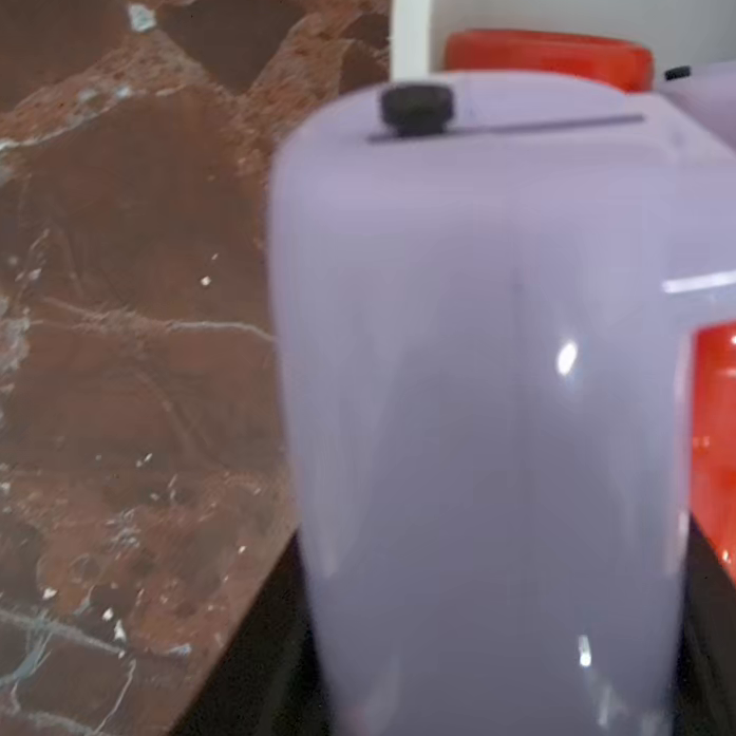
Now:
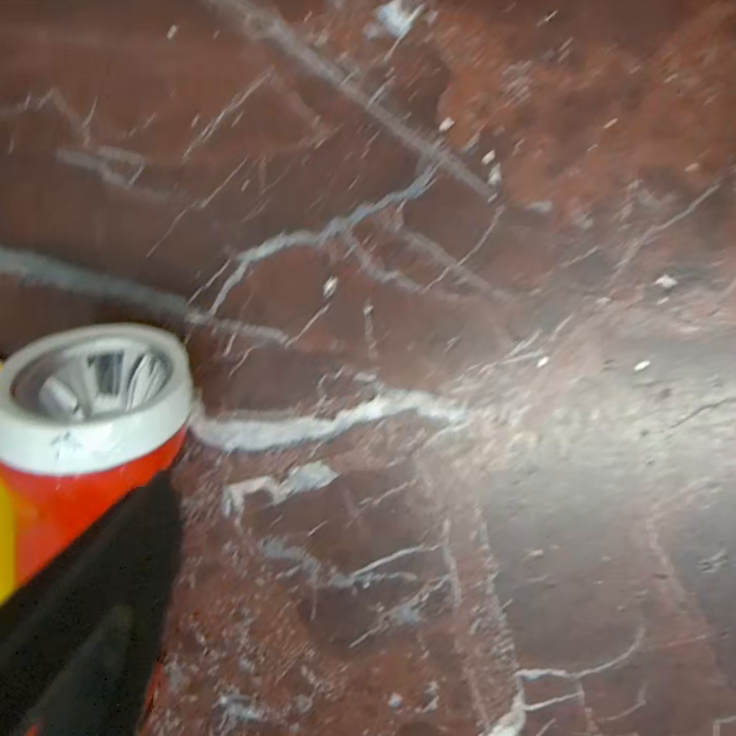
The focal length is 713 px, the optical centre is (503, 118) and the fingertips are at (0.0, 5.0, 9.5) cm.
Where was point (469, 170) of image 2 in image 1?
[87, 633]
